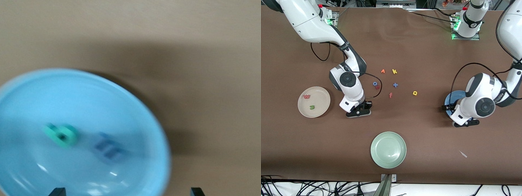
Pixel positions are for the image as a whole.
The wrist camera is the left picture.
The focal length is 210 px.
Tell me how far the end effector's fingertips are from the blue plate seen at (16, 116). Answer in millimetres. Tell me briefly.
146 mm.
